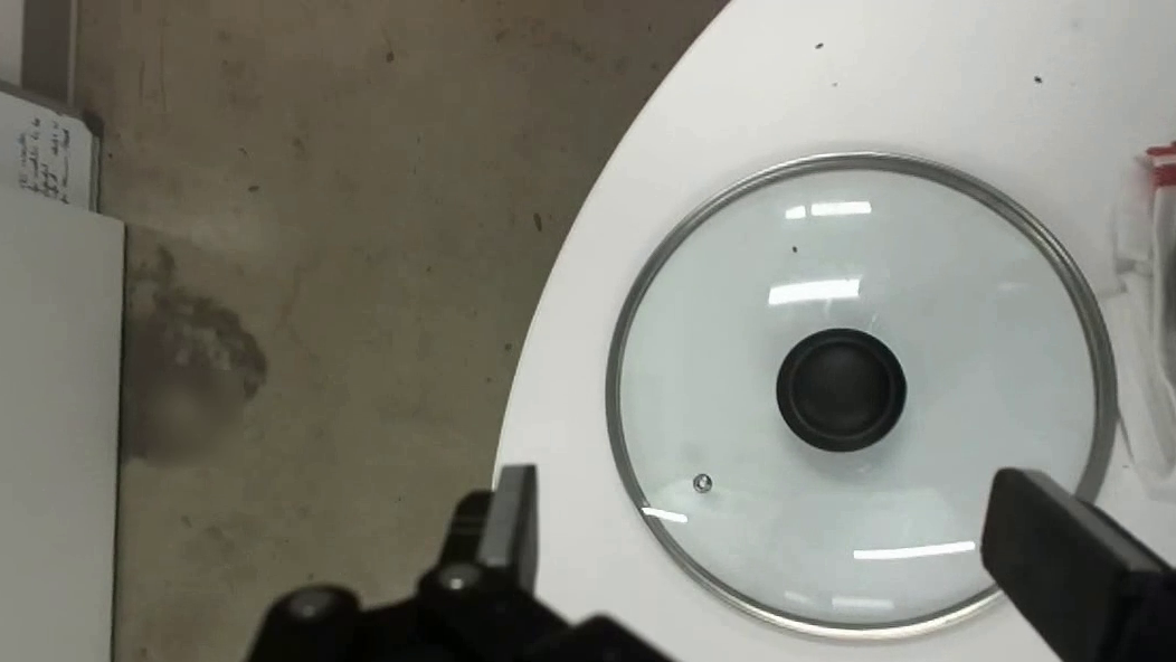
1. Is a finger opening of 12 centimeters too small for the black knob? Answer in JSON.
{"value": false}
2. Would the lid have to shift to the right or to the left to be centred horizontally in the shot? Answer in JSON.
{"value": "left"}
